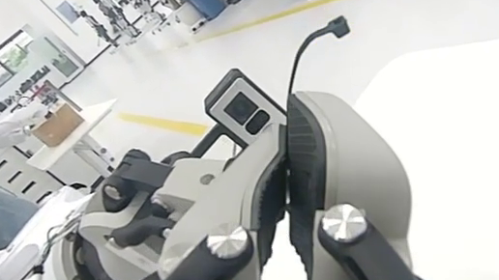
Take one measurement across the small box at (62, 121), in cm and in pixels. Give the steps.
Real span ≈ 27.6 cm
Edges: (40, 141), (75, 111)
Apparent span = √((75 - 40)² + (141 - 111)²) = 46 px
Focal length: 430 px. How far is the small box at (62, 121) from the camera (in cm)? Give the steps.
Depth = focal length × real span / apparent span = 430 × 27.6 / 46 = 258.0 cm
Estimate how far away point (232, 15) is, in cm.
504.2
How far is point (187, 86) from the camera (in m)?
4.029
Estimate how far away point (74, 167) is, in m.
3.109
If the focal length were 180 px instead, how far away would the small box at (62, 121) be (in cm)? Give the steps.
Depth = focal length × real span / apparent span = 180 × 27.6 / 46 = 108.0 cm
